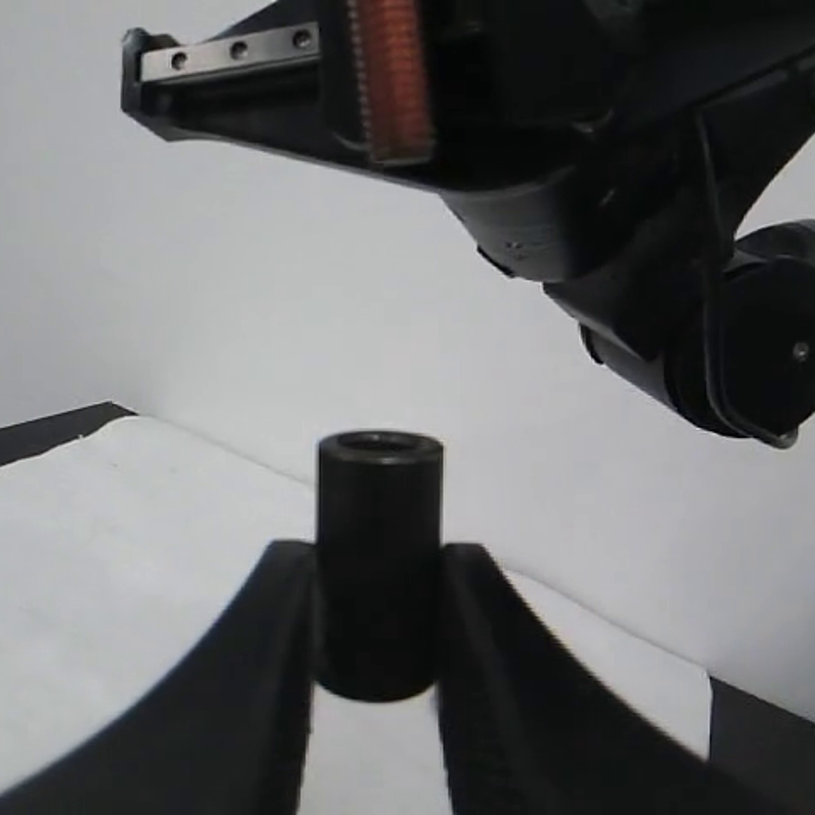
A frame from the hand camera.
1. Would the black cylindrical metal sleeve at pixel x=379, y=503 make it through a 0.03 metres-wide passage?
yes
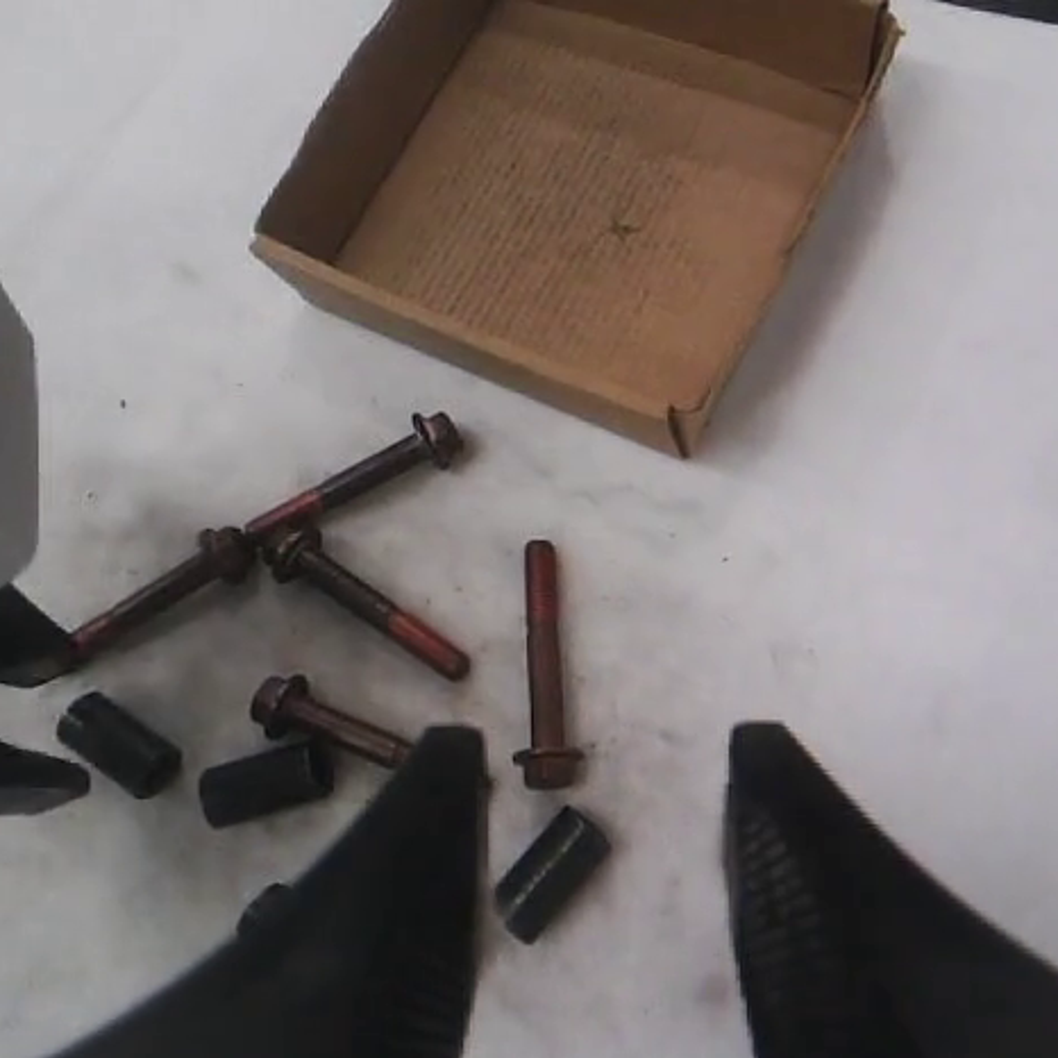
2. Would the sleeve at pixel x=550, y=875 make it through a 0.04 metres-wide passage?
yes
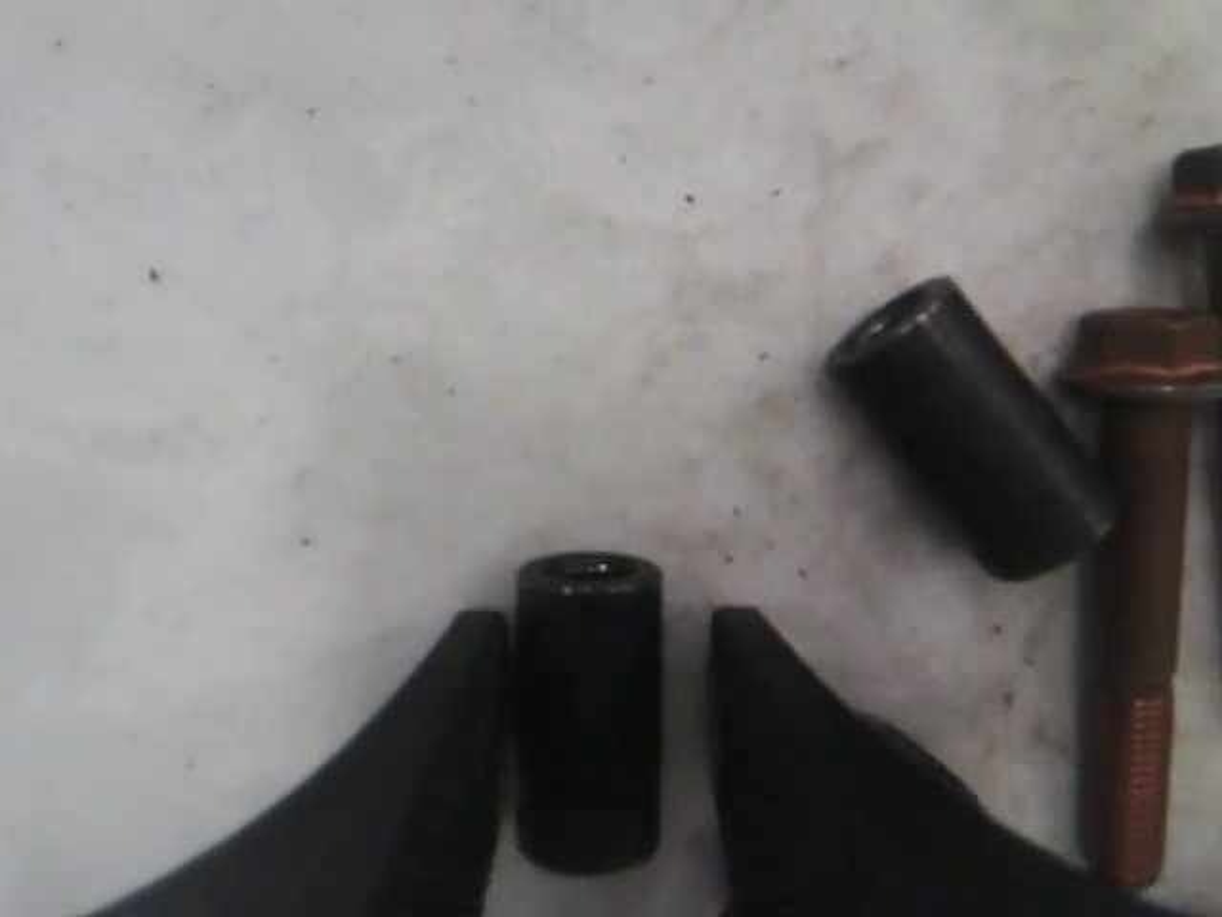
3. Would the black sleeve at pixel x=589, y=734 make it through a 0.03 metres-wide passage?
yes
